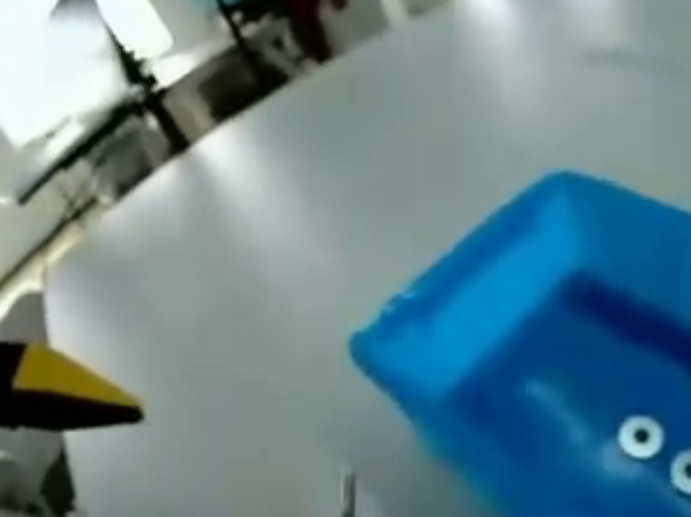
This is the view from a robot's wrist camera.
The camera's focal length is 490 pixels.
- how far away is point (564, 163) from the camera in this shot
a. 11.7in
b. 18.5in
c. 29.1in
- a
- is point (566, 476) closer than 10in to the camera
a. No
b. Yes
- b
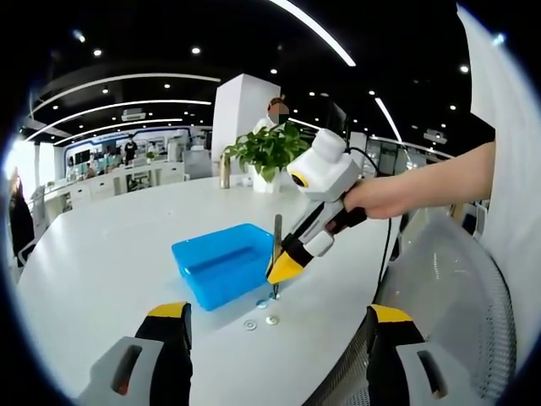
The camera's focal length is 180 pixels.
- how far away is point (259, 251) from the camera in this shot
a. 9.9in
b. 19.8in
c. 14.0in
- c
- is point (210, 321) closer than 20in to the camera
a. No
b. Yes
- b
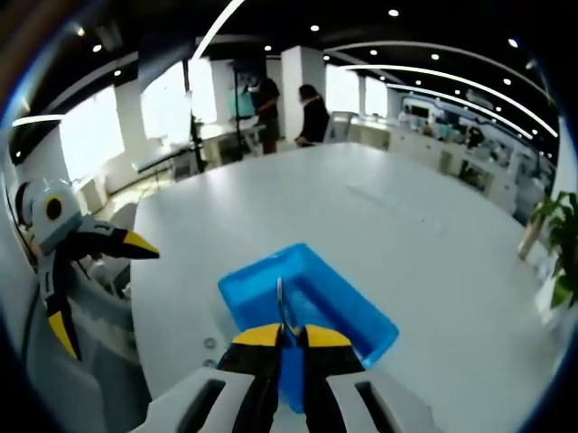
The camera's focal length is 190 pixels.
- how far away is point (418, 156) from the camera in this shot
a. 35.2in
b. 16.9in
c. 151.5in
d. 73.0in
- d
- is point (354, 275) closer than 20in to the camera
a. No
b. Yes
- b
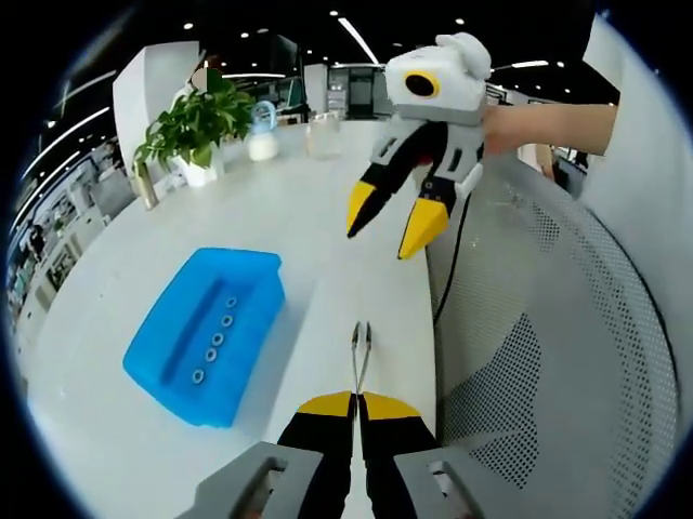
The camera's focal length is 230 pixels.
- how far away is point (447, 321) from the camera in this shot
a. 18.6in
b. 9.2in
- b
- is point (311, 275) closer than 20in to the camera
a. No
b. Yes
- b
